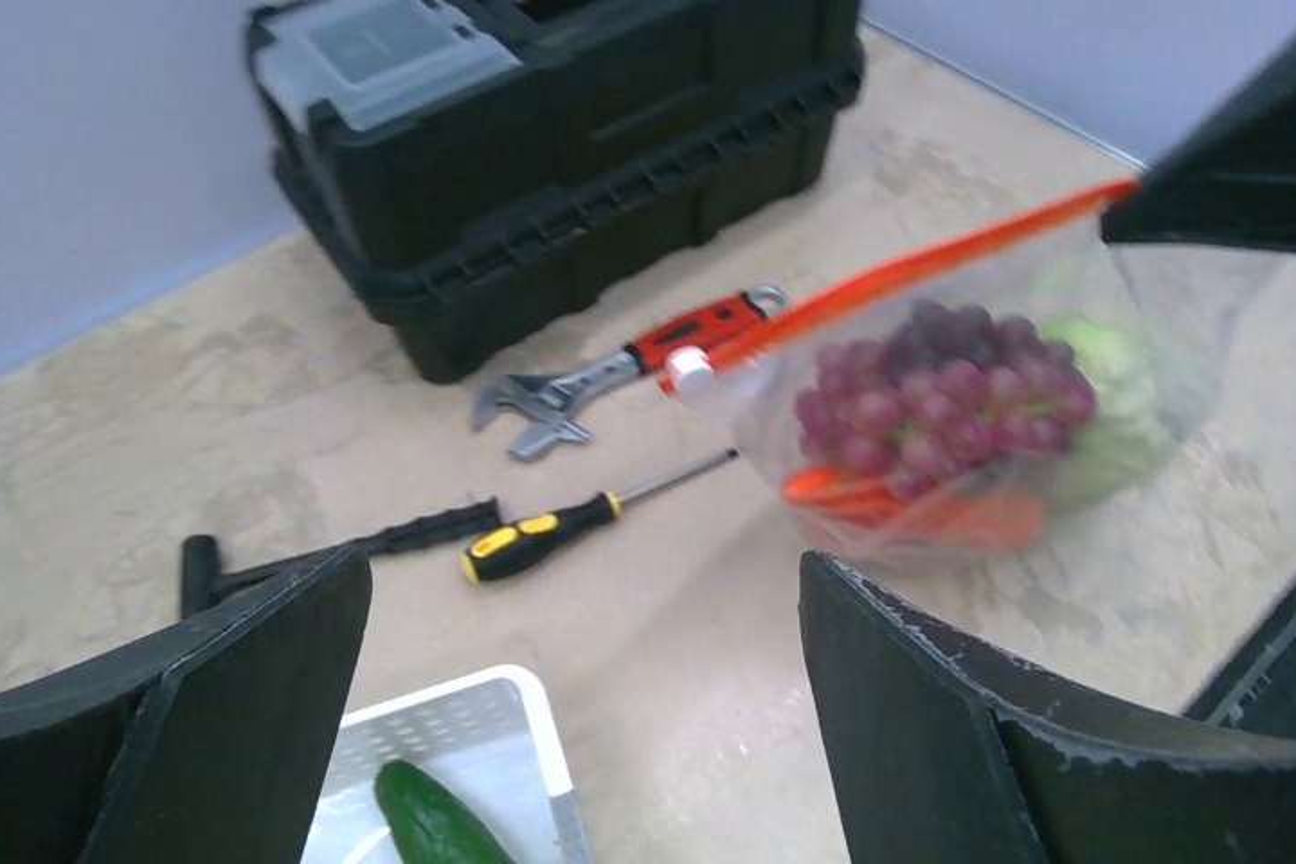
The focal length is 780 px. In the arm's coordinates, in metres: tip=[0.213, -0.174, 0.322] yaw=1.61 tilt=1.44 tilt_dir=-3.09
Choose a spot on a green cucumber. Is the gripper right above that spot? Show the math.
Green cucumber: pixel (438, 828)
Going straight down, the gripper lands at: (641, 821)
Gap right in the picture: about -0.098 m
Gap up in the picture: about -0.009 m
Picture right, in the arm's axes = (cos(yaw), sin(yaw)) = (cos(1.61), sin(1.61)) = (-0.039, 0.999)
Picture up, in the arm's axes = (-sin(yaw), cos(yaw)) = (-0.999, -0.039)
Move = gap right * picture right + gap up * picture up = -0.098 * (-0.039, 0.999) + (-0.009) * (-0.999, -0.039) = (0.013, -0.098) m
Goal = tip + move = (0.213, -0.174) + (0.013, -0.098) = (0.226, -0.272) m
Distance to move = sqrt(0.013^2 + (-0.098)^2) = 0.099 m
Lined up (within 0.02 m)? 0.099 >= 0.02, so no
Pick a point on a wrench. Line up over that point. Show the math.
Wrench: pixel (549, 396)
Going straight down, the gripper lands at: (641, 821)
Gap right in the picture: about -0.061 m
Gap up in the picture: about 0.270 m
Picture right, in the arm's axes = (cos(yaw), sin(yaw)) = (cos(1.61), sin(1.61)) = (-0.039, 0.999)
Picture up, in the arm's axes = (-sin(yaw), cos(yaw)) = (-0.999, -0.039)
Move = gap right * picture right + gap up * picture up = -0.061 * (-0.039, 0.999) + 0.270 * (-0.999, -0.039) = (-0.267, -0.071) m
Goal = tip + move = (0.213, -0.174) + (-0.267, -0.071) = (-0.054, -0.245) m
Distance to move = sqrt((-0.267)^2 + (-0.071)^2) = 0.276 m
Lined up before the move (within 0.02 m)? 0.276 >= 0.02, so no
